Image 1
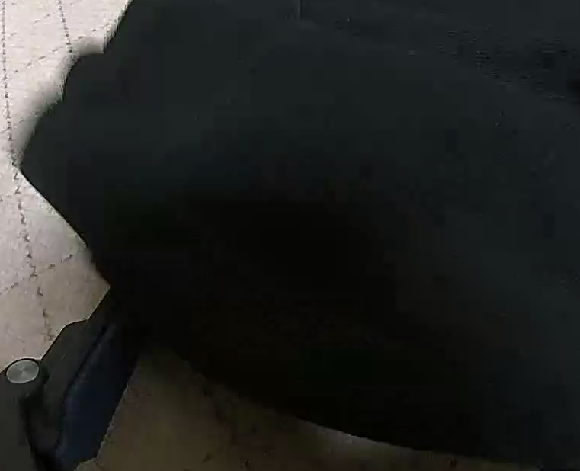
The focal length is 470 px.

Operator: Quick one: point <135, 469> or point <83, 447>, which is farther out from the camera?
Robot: Point <135, 469>
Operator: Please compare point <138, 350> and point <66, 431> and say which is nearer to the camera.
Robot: Point <66, 431>
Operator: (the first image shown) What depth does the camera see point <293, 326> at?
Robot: About 9.6 centimetres
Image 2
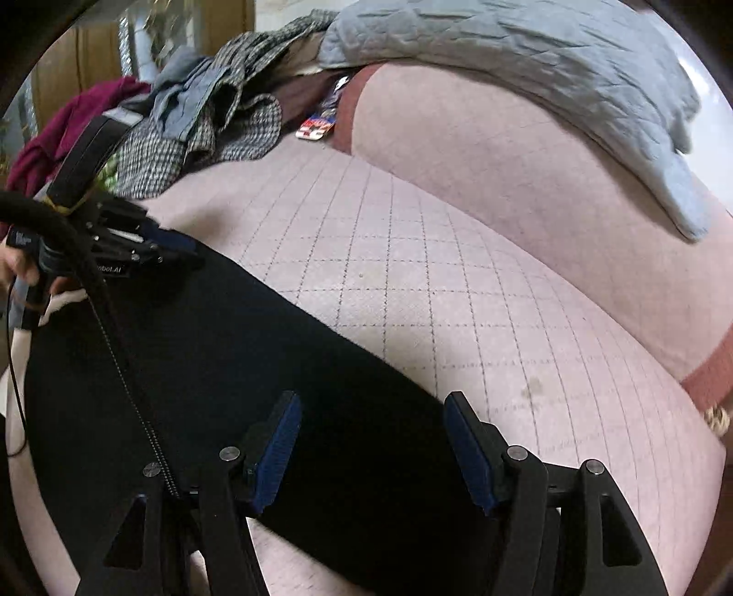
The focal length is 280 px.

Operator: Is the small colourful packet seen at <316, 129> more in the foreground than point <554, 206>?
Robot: Nope
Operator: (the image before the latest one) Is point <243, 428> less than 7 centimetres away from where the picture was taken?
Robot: Nope
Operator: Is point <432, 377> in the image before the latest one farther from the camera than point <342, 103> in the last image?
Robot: Nope
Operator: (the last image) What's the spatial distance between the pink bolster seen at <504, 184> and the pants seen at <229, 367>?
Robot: About 33.9 centimetres
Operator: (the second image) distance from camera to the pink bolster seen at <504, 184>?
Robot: About 27.9 centimetres
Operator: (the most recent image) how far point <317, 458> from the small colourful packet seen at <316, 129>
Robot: About 55.3 centimetres
